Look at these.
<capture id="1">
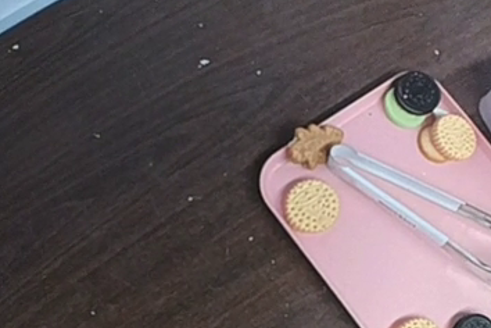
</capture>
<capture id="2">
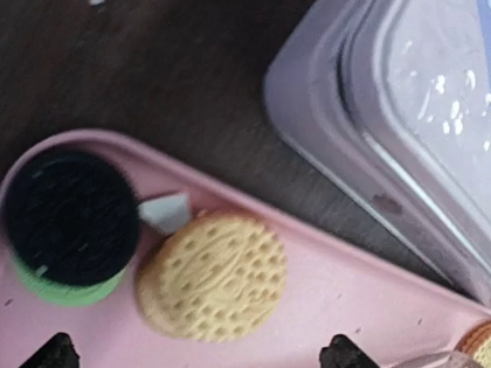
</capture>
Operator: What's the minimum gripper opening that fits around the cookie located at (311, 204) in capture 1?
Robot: 4.8 centimeters
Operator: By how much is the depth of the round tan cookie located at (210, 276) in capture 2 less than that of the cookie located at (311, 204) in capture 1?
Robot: 27.1 centimeters
